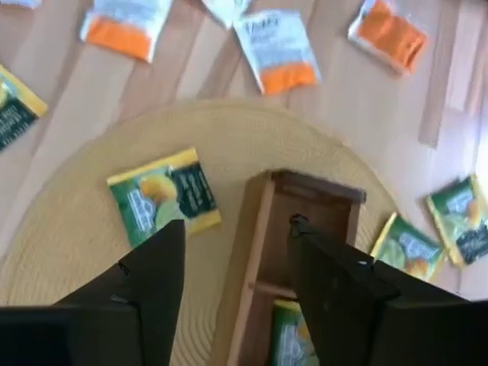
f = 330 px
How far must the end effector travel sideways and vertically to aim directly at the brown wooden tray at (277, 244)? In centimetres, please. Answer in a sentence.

Shift it 4.4 cm to the right and 9.2 cm down.

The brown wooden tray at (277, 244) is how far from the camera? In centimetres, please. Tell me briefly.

About 27.7 cm from the camera.

